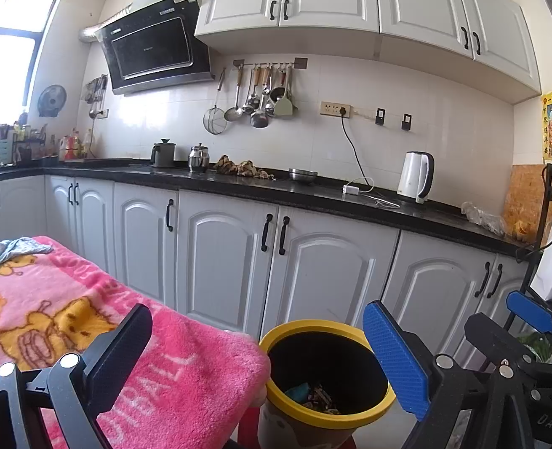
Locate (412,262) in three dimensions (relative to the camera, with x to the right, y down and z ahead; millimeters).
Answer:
(435, 113, 737)

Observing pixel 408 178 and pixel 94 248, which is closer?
pixel 408 178

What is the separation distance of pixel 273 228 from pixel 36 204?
161.0cm

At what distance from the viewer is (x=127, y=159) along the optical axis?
1.506 metres

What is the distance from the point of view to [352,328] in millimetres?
517

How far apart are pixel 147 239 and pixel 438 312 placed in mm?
1177

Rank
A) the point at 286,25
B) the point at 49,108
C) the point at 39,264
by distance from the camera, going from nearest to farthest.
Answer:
the point at 39,264, the point at 286,25, the point at 49,108

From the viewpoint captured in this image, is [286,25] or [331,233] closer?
[331,233]

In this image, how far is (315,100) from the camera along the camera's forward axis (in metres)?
1.252

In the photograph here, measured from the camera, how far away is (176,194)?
0.928 metres

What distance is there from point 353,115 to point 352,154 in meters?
0.208

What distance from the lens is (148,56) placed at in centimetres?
127.4

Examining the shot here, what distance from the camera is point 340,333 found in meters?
0.515

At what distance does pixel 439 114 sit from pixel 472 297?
0.925m

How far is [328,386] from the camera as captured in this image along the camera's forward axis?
0.525m

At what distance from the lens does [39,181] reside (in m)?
1.170

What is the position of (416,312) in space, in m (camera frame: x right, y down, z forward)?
(0.485, 0.289, 0.757)

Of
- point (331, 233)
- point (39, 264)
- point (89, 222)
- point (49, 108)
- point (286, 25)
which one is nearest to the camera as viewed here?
point (39, 264)

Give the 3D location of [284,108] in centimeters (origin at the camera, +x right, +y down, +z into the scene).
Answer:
(5.1, -58.7, 122.5)

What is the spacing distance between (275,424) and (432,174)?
103.9 centimetres

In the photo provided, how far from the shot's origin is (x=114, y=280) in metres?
0.446

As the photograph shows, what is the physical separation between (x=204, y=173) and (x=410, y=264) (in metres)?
0.942

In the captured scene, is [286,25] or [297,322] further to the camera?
[286,25]
